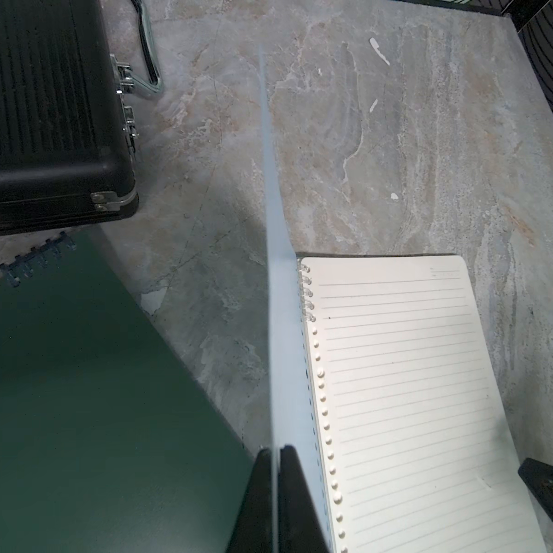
- Which side edge of the image is the beige notebook at pixel (425, 488) close to, right or left?
= right
- From the camera's view, can you rule out the dark green notebook at pixel (32, 431) being to the right of the beige notebook at pixel (425, 488)?
= yes
- Which side of the dark green notebook at pixel (32, 431) is its near side to the gripper, right or left, as the camera sees it?
= right
